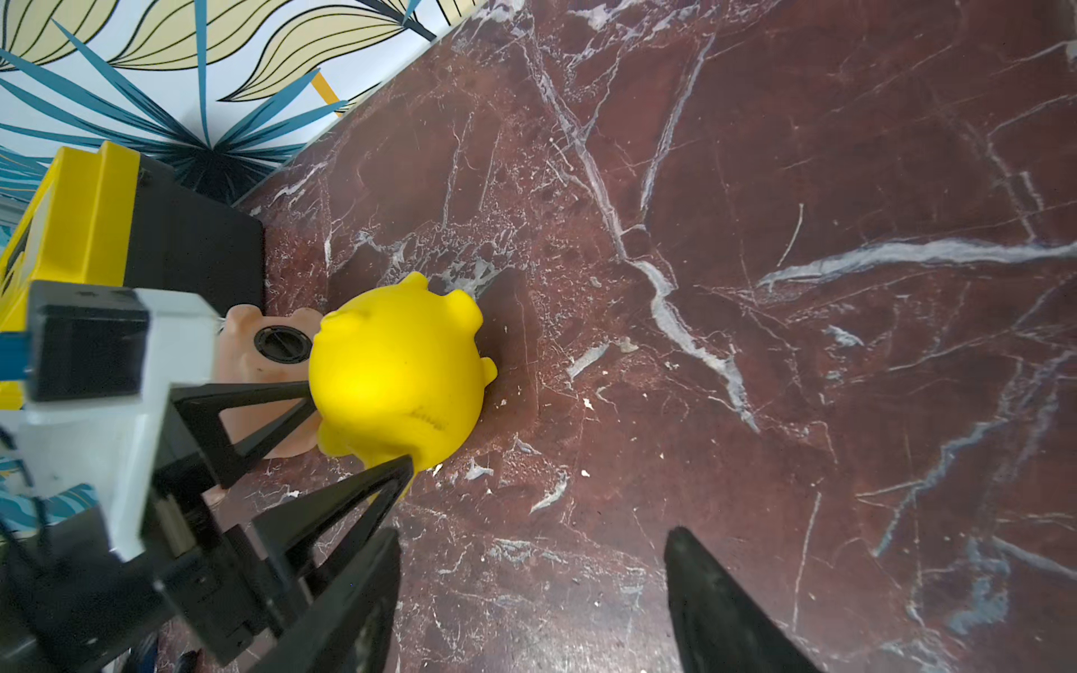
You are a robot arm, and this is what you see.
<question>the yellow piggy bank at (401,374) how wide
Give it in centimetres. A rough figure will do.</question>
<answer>10 centimetres</answer>
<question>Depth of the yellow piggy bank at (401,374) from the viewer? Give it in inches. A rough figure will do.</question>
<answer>8 inches</answer>
